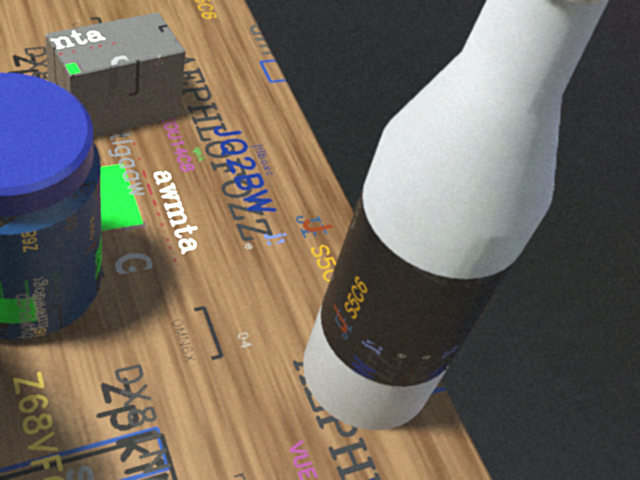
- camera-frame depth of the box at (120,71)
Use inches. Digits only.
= 16.2
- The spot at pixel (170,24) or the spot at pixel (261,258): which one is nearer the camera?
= spot at pixel (261,258)
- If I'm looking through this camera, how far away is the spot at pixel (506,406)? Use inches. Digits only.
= 43.8
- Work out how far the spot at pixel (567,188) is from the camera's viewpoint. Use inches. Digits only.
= 55.1
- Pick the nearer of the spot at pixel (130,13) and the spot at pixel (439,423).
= spot at pixel (439,423)
